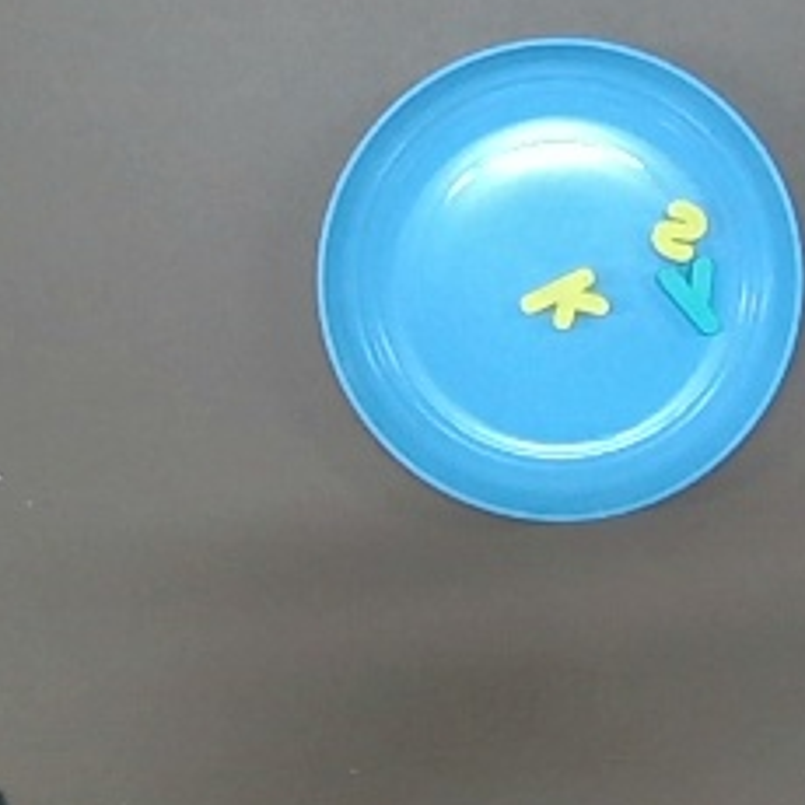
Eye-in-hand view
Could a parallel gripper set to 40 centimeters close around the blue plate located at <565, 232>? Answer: yes
